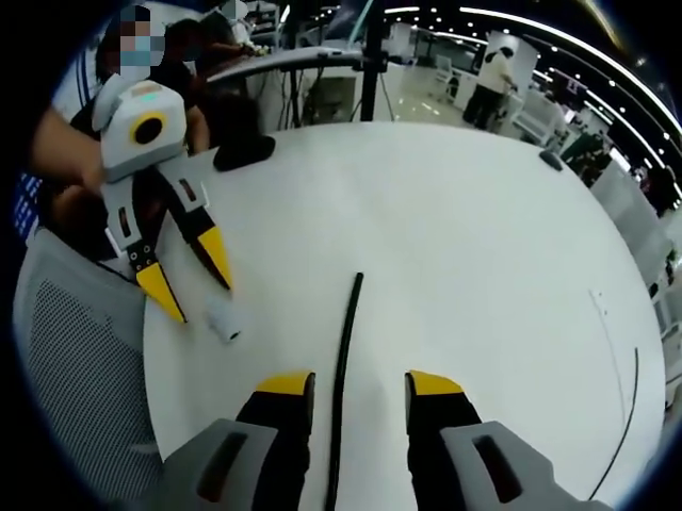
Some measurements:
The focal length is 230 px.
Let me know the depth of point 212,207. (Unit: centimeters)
The range from the camera to point 212,207 is 23.9 cm.
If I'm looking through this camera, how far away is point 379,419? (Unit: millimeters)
Relative to the camera, point 379,419 sits at a depth of 134 mm.
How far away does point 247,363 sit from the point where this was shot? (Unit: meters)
From the viewpoint of this photo, point 247,363 is 0.150 m away.
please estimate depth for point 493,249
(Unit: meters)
Seen from the camera, point 493,249 lies at a depth of 0.229 m.
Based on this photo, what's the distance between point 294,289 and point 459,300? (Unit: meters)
The 3D distance between point 294,289 and point 459,300 comes to 0.150 m.
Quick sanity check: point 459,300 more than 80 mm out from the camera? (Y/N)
Y
